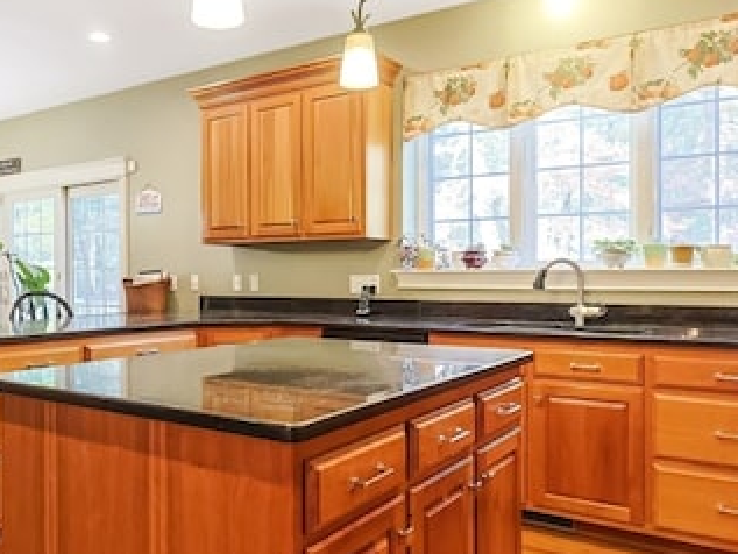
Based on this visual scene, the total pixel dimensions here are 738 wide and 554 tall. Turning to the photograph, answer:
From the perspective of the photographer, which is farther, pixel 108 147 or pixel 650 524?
pixel 108 147

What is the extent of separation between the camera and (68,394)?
1.42m

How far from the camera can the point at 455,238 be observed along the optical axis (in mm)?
4046

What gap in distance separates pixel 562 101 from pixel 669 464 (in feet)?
5.84

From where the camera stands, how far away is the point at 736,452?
2.75 meters

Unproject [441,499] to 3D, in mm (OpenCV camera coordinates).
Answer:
(159, 509, 1648)

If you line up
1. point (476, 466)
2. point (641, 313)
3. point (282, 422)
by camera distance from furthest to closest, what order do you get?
1. point (641, 313)
2. point (476, 466)
3. point (282, 422)

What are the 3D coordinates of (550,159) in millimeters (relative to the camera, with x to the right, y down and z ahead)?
(929, -614, 3762)

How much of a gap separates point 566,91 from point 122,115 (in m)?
3.47

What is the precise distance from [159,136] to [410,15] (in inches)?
85.9

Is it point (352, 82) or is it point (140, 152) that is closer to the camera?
point (352, 82)

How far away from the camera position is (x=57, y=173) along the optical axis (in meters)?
5.80

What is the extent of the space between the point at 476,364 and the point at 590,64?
223 cm

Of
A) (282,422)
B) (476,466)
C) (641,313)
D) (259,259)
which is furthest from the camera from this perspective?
(259,259)

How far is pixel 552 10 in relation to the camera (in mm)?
3658

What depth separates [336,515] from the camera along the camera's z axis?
1282 millimetres

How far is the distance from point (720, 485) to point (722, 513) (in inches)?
4.1

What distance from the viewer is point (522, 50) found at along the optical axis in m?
3.75

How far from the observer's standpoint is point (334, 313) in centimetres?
438

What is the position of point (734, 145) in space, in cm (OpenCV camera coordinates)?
(163, -59, 333)

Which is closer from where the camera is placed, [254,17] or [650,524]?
[650,524]

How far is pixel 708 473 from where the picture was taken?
280 centimetres

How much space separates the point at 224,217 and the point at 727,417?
2.93m
